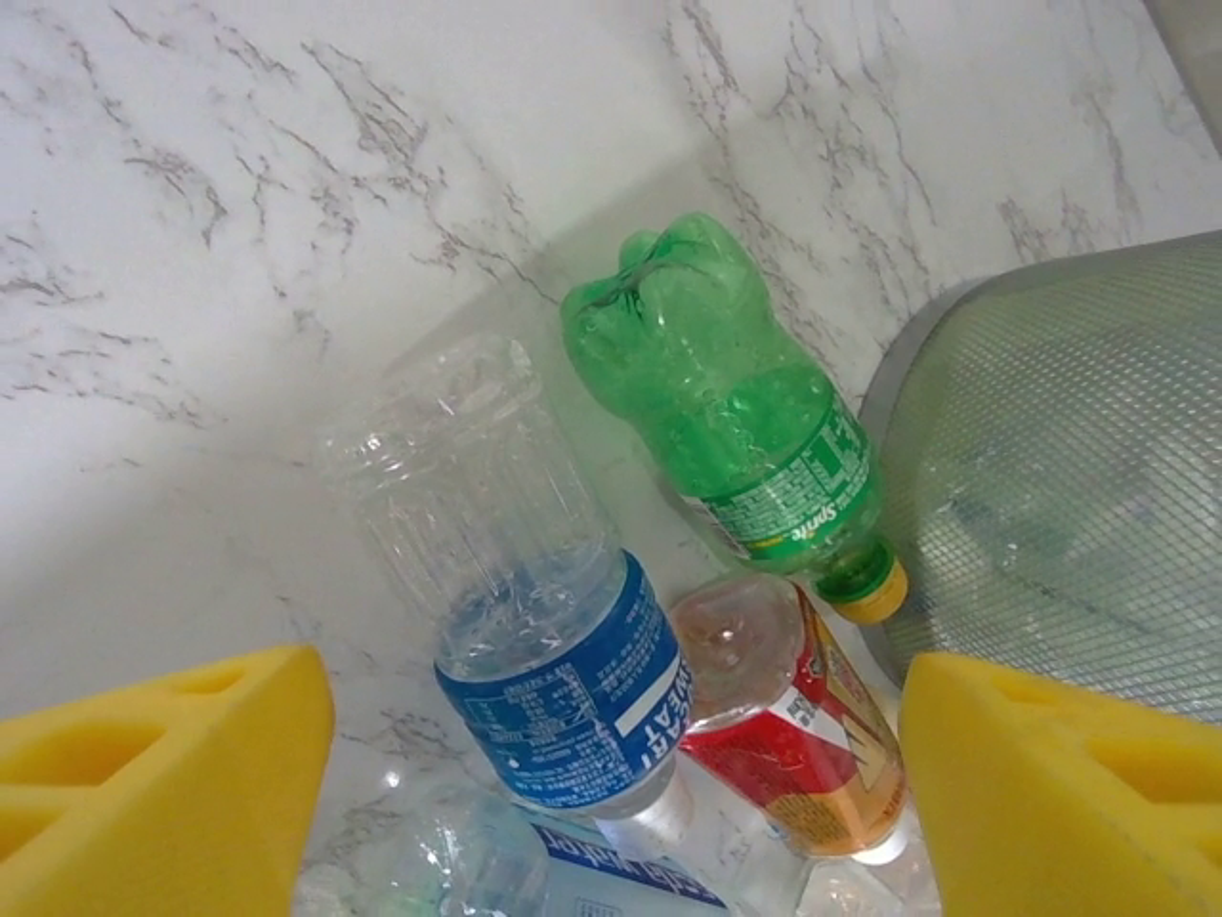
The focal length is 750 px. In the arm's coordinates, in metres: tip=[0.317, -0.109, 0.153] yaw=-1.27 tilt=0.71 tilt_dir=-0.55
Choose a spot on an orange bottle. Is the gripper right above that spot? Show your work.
Orange bottle: at (787, 725)
Going straight down, the gripper lands at: (353, 524)
Gap right in the image ≈ 0.108 m
Gap up in the image ≈ -0.058 m
Image right, in the arm's axes = (cos(yaw), sin(yaw)) = (cos(-1.27), sin(-1.27)) = (0.296, -0.955)
Image up, in the arm's axes = (-sin(yaw), cos(yaw)) = (0.955, 0.296)
Move = gap right × image right + gap up × image up = 0.108 × (0.296, -0.955) + (-0.058) × (0.955, 0.296) = (-0.023, -0.120) m
Goal = tip + move = (0.317, -0.109) + (-0.023, -0.120) = (0.294, -0.229) m
Length of the move = √((-0.023)² + (-0.120)²) = 0.122 m
Lined up (within 0.02 m)? 0.122 ≥ 0.02, so no
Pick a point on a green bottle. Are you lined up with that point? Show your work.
Green bottle: at (676, 342)
Going straight down, the gripper lands at: (353, 524)
Gap right in the image ≈ 0.074 m
Gap up in the image ≈ 0.052 m
Image right, in the arm's axes = (cos(yaw), sin(yaw)) = (cos(-1.27), sin(-1.27)) = (0.296, -0.955)
Image up, in the arm's axes = (-sin(yaw), cos(yaw)) = (0.955, 0.296)
Move = gap right × image right + gap up × image up = 0.074 × (0.296, -0.955) + 0.052 × (0.955, 0.296) = (0.072, -0.055) m
Goal = tip + move = (0.317, -0.109) + (0.072, -0.055) = (0.389, -0.164) m
Length of the move = √(0.072² + (-0.055)²) = 0.091 m
Lined up (within 0.02 m)? 0.091 ≥ 0.02, so no
